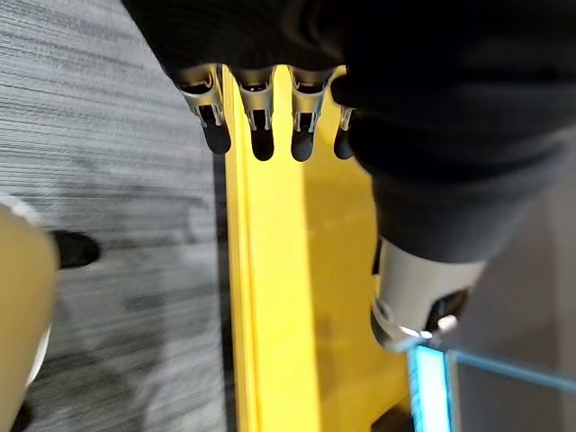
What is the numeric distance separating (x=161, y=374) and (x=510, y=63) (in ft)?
2.162

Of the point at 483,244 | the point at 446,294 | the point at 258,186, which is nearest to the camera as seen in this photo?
the point at 483,244

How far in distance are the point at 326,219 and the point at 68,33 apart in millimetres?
597

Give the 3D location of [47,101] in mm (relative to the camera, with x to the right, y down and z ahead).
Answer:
(-439, -213, 469)

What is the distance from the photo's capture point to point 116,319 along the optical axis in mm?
498

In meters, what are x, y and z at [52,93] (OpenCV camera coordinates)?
(-0.434, -0.230, 0.474)

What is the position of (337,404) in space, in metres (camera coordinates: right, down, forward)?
(0.078, 0.341, 0.505)

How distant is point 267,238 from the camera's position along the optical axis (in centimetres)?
46.0

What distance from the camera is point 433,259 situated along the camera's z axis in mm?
108

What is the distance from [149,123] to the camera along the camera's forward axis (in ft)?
1.850

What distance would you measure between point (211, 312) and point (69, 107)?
481 mm

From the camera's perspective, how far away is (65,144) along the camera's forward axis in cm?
47.9

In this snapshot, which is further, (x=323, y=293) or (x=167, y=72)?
(x=323, y=293)

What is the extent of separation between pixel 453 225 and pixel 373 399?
61.2cm

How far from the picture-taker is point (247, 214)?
447mm

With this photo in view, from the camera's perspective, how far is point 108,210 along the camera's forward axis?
0.507m

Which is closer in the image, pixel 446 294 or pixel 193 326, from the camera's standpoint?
pixel 446 294

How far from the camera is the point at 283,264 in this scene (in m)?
0.474

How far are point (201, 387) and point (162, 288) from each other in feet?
0.750

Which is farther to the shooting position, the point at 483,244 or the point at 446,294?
the point at 446,294

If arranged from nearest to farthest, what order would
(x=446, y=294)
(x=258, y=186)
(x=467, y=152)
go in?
(x=467, y=152) → (x=446, y=294) → (x=258, y=186)

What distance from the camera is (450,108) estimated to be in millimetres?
52

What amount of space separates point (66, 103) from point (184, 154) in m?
0.214
